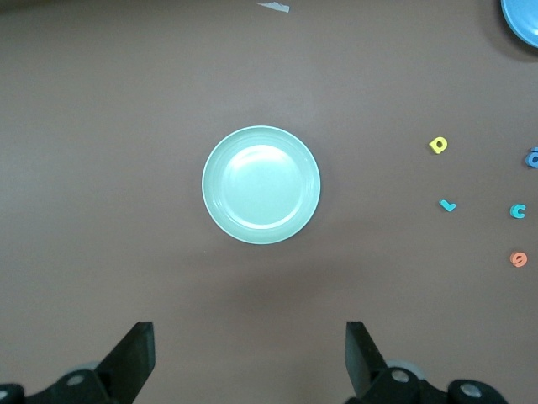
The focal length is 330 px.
Range to the green plate at column 261, row 178 in cm?
Answer:
55.7
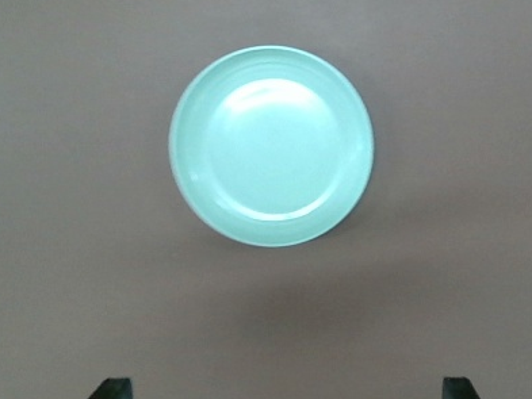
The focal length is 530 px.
Range to the green plate at column 271, row 130 in cm?
Answer:
52.6
